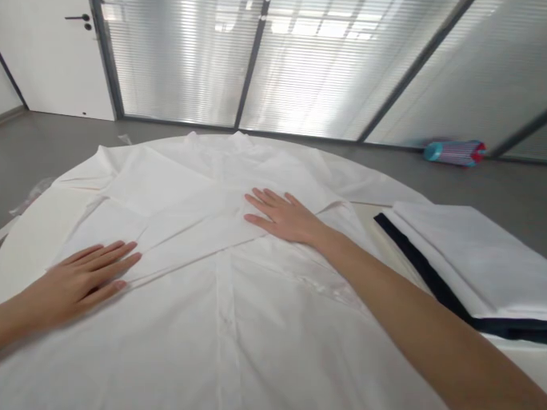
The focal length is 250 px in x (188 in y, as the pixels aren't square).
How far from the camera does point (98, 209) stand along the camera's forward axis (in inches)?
15.61

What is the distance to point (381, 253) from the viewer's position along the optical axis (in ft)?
1.644

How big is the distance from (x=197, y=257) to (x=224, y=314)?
101mm

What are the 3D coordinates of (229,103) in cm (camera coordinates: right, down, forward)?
(-49.9, -160.3, 282.1)

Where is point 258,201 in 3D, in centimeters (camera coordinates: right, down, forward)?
(-3.2, -1.0, 51.3)

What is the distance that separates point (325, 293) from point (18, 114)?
2973mm

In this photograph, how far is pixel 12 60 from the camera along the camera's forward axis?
1.325m

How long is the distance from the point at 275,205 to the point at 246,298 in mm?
223

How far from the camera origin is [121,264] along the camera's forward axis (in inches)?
13.12

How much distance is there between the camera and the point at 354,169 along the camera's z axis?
27.28 inches

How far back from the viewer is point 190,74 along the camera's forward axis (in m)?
3.334

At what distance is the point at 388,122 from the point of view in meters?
2.487

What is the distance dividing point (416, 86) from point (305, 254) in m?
2.737

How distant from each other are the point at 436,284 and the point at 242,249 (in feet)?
0.830

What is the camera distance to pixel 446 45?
245.1 cm

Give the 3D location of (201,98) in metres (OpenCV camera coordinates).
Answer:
(-1.314, -2.694, 4.360)

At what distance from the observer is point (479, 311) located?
0.392 meters

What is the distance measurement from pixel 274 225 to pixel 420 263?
0.203 meters
